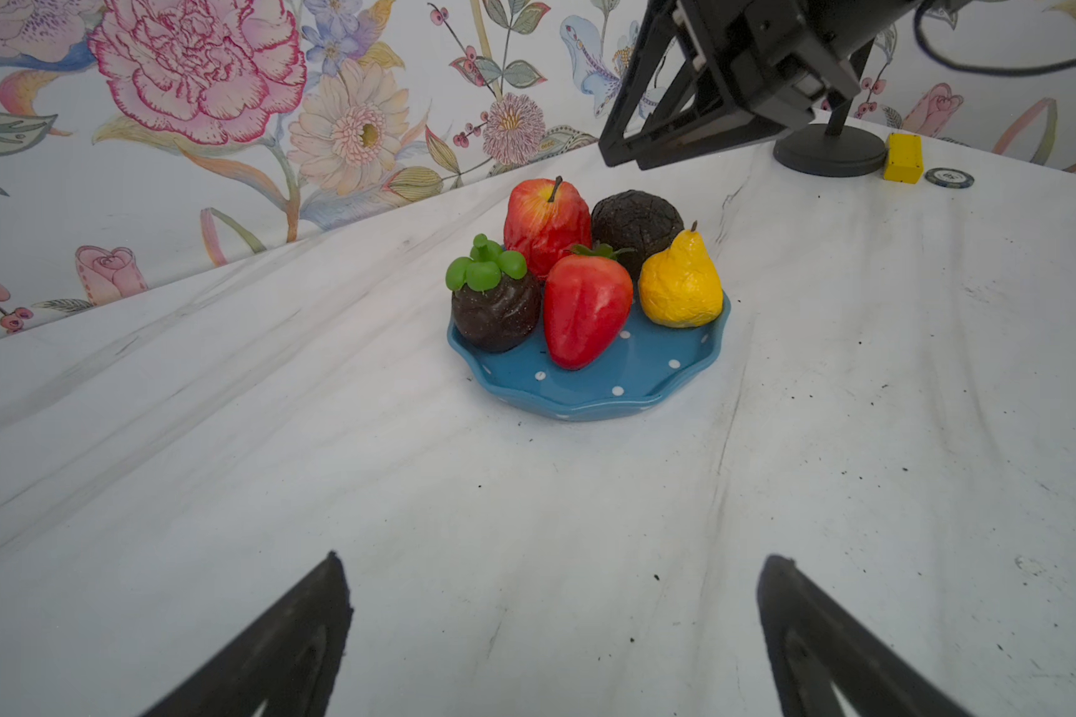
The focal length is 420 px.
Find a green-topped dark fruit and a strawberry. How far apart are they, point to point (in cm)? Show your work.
Green-topped dark fruit: pixel (495, 289), depth: about 25.4 cm
Strawberry: pixel (587, 292), depth: about 25.2 cm
Gap in the image plane: about 5.5 cm
Depth gap = 25.4 - 25.2 = 0.2 cm
Total distance = sqrt(gap in the image plane^2 + depth gap^2) = sqrt(5.5^2 + 0.2^2) = 5.5 cm
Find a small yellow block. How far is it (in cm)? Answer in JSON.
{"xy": [904, 165], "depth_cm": 42.5}
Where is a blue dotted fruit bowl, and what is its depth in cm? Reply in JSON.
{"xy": [654, 357], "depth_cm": 27.6}
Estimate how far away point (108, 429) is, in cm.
28.1
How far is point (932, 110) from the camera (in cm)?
55.3
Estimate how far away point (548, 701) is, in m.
0.166
